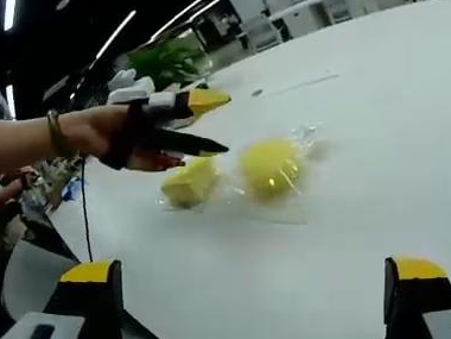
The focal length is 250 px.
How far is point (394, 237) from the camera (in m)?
0.19
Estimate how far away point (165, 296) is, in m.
0.27
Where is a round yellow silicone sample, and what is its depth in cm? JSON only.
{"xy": [270, 163], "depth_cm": 31.6}
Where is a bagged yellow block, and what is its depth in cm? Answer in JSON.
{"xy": [188, 187], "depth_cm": 39.3}
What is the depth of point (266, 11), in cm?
507.5
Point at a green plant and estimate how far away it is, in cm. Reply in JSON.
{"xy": [164, 61], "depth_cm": 87.5}
